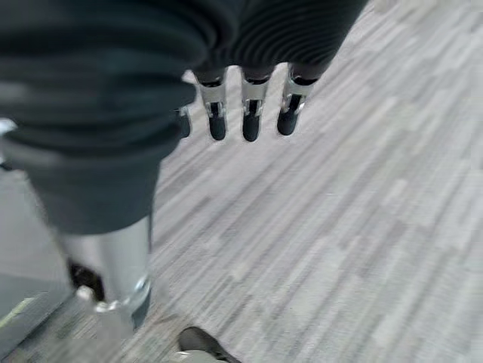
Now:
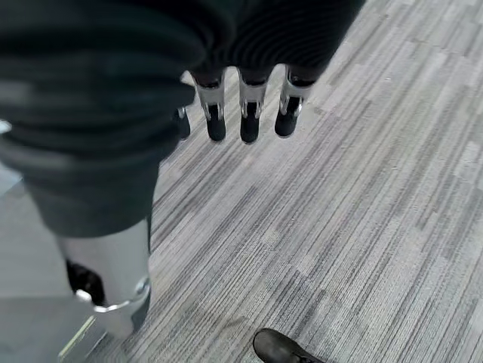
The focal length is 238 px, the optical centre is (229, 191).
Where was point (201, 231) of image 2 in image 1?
[152, 231]
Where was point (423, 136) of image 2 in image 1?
[357, 169]
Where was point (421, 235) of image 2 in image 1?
[342, 254]
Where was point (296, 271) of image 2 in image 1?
[230, 276]
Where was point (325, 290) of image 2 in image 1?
[252, 295]
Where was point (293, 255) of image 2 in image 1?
[230, 262]
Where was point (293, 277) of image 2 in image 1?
[226, 282]
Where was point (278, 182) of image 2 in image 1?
[228, 195]
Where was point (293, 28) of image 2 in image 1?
on the gripper
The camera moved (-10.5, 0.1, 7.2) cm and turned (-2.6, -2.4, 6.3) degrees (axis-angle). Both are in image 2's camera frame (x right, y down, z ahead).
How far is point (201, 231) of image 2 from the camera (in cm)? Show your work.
Match in image 1: (152, 231)
Lens distortion: small
With the camera's turn undone = (152, 231) rotated by (2.6, 2.4, -6.3) degrees = (168, 227)
Parallax in x = 168 - 201 = -33 px
Pixels from centre = 168 - 229 = -61 px
Depth = (focal length * move right - pixels from centre * move ahead) / parallax = (238 * (-10.5) - (-61) * 7.2) / (-33) = (-2499 - (-439.2)) / (-33) = -2059.8 / (-33) = 62.4 cm
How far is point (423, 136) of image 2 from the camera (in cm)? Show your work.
Match in image 1: (357, 169)
Lens distortion: small
With the camera's turn undone = (357, 169) rotated by (2.6, 2.4, -6.3) degrees = (367, 142)
Parallax in x = 367 - 423 = -56 px
Pixels from centre = 367 - 229 = 138 px
Depth = (focal length * move right - pixels from centre * move ahead) / parallax = (238 * (-10.5) - 138 * 7.2) / (-56) = (-2499 - 993.6) / (-56) = -3492.6 / (-56) = 62.4 cm
